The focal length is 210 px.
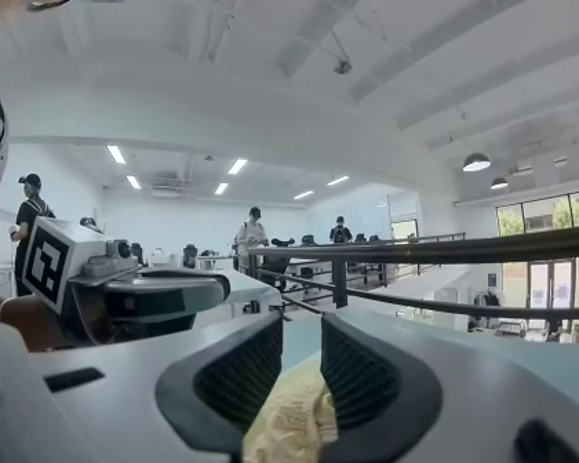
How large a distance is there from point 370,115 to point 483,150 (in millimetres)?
3863

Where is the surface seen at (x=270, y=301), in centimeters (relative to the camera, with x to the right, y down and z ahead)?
(-13.7, 50.9, 149.8)

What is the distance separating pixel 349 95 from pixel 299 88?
1.126 meters

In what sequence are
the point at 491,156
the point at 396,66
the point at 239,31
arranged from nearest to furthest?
the point at 239,31, the point at 396,66, the point at 491,156

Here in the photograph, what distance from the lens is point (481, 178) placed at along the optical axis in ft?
15.212

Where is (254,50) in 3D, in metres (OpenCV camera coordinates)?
(-0.522, -2.460, 2.239)

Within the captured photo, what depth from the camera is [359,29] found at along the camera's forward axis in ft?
6.387

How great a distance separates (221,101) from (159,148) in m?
0.981

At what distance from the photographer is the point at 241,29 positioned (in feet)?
6.183

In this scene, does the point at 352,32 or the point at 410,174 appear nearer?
the point at 352,32

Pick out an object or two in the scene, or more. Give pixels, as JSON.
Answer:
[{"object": "garment", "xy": [287, 440]}]

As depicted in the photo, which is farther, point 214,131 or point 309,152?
point 309,152

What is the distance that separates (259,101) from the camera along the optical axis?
8.512 ft

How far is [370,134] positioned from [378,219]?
2.299m

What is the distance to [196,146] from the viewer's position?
2.221 metres

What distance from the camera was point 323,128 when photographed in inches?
123.80

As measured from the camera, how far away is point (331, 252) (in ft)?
3.887

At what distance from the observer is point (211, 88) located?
2.260 metres
